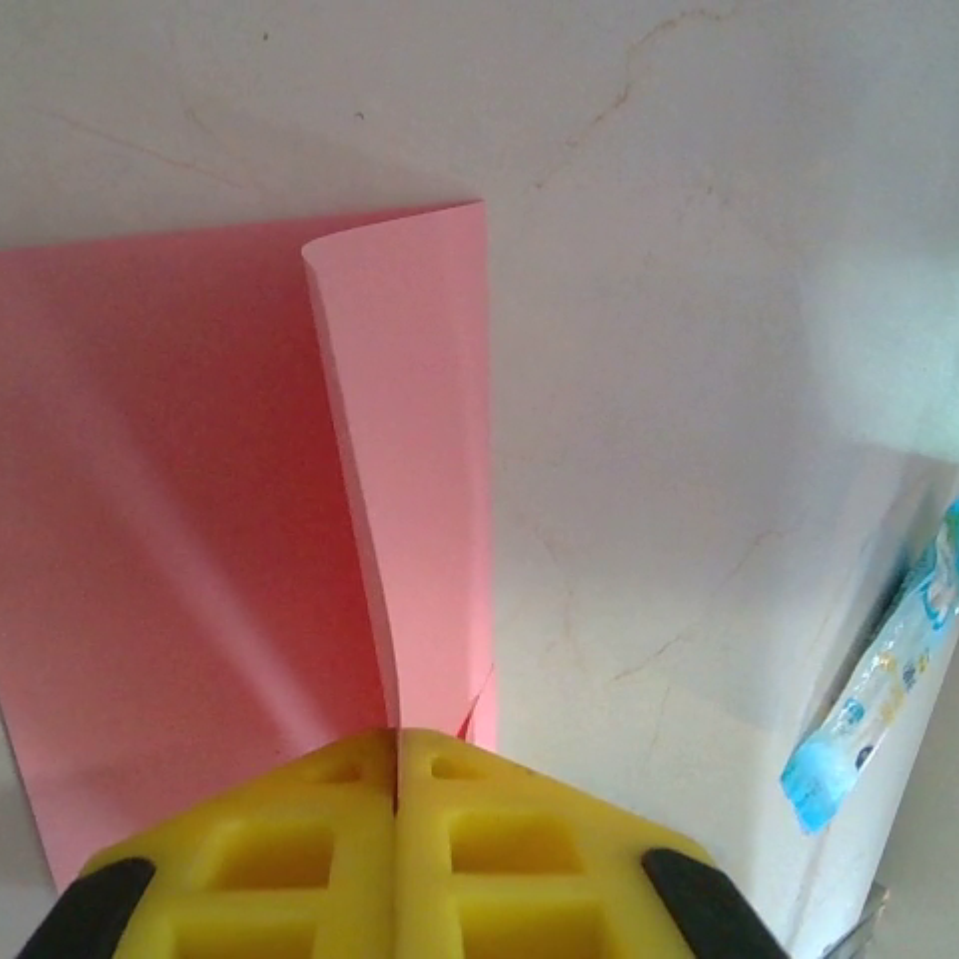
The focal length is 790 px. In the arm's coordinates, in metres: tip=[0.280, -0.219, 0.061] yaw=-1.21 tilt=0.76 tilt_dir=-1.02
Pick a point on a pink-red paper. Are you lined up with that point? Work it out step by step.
Pink-red paper: at (208, 440)
Spot straight below the gripper: (209, 639)
Gap right in the picture ≈ 0.003 m
Gap up in the picture ≈ 0.032 m
Picture right, in the arm's axes = (cos(yaw), sin(yaw)) = (cos(-1.21), sin(-1.21)) = (0.353, -0.936)
Picture up, in the arm's axes = (-sin(yaw), cos(yaw)) = (0.936, 0.353)
Move = gap right · picture right + gap up · picture up = 0.003 · (0.353, -0.936) + 0.032 · (0.936, 0.353) = (0.031, 0.008) m
Target = tip + move = (0.280, -0.219) + (0.031, 0.008) = (0.311, -0.211) m
Distance to move = √(0.031² + 0.008²) = 0.032 m
Lined up (within 0.02 m)? 0.032 ≥ 0.02, so no
